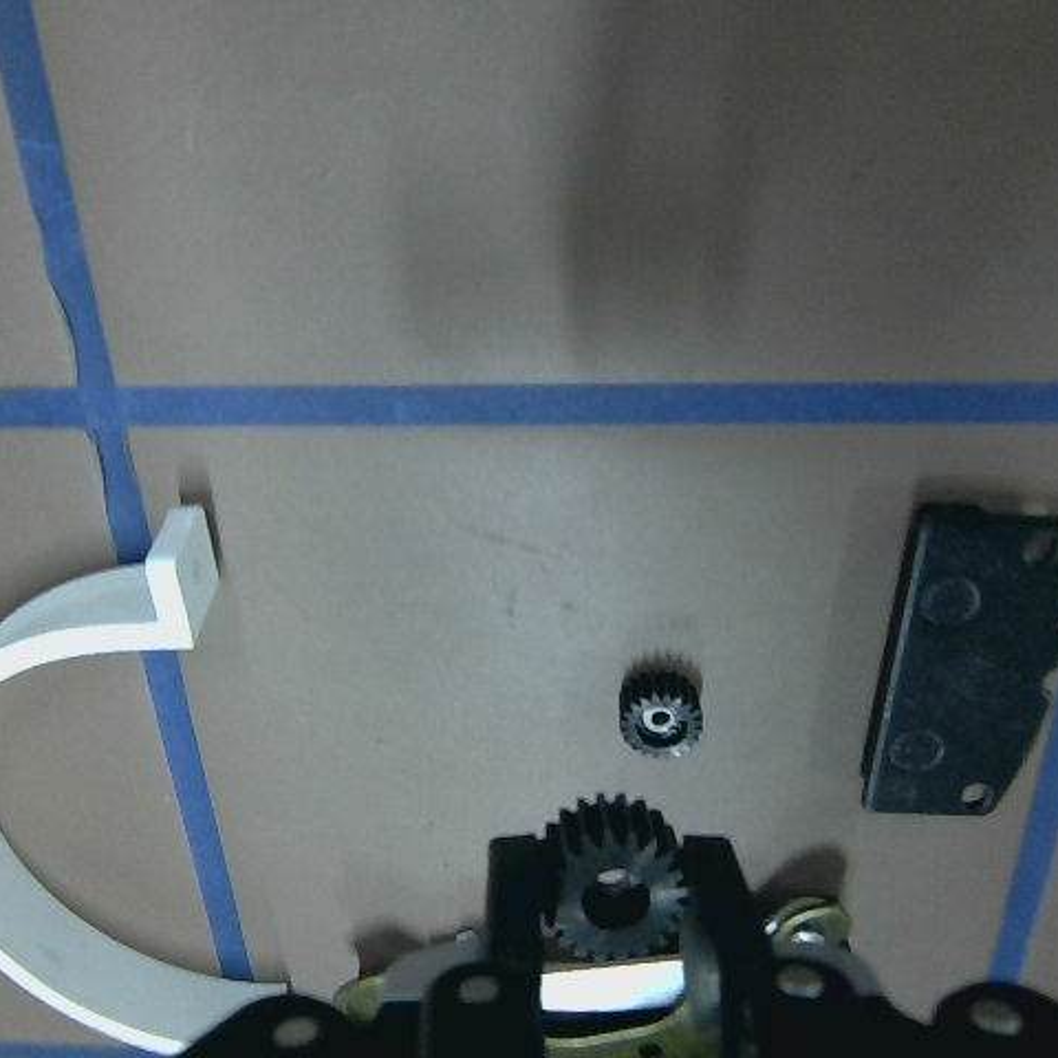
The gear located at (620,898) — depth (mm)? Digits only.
142
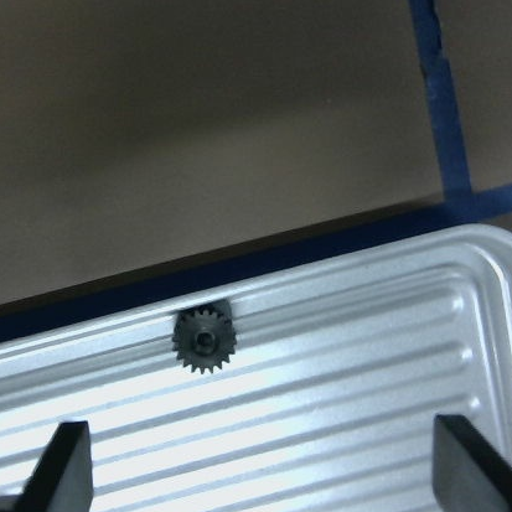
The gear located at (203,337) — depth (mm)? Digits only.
191
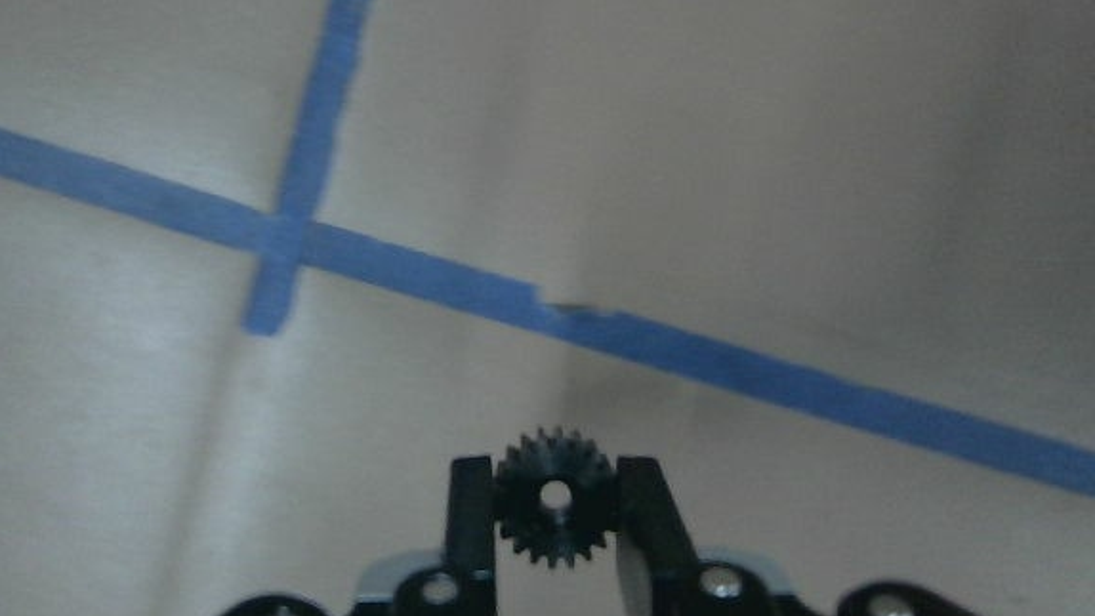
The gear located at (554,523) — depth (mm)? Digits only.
139
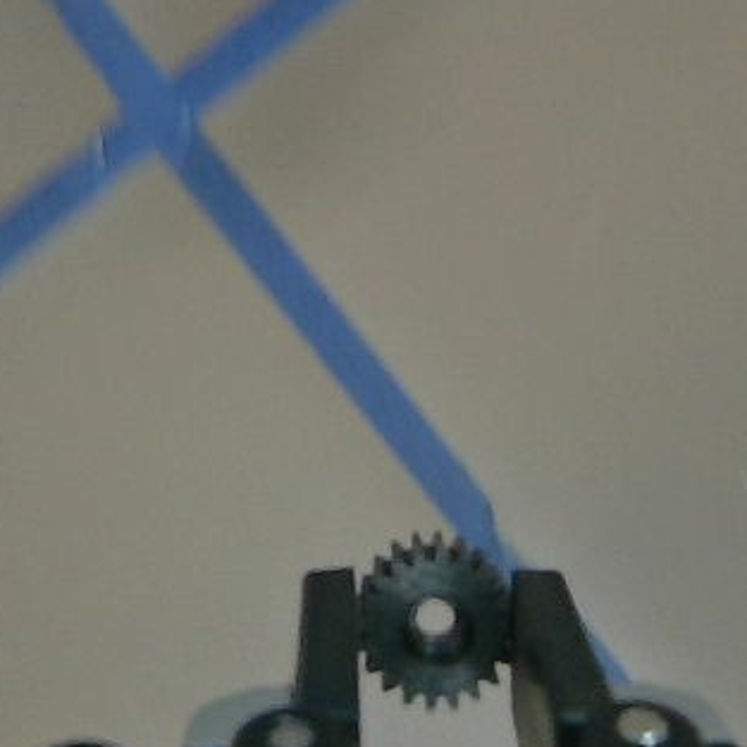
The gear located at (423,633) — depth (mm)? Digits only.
142
